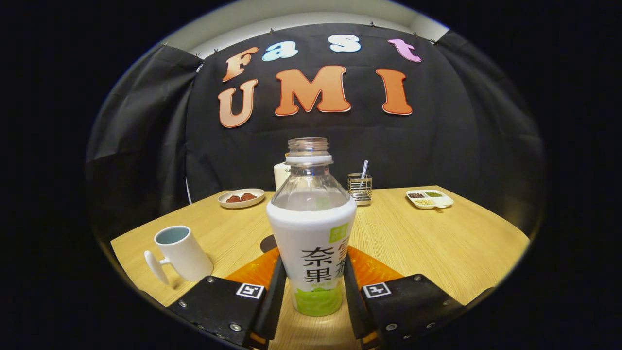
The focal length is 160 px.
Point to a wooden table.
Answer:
(427,243)
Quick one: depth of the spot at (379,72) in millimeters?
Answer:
533mm.
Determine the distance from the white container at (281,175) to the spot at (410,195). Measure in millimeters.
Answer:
413mm.
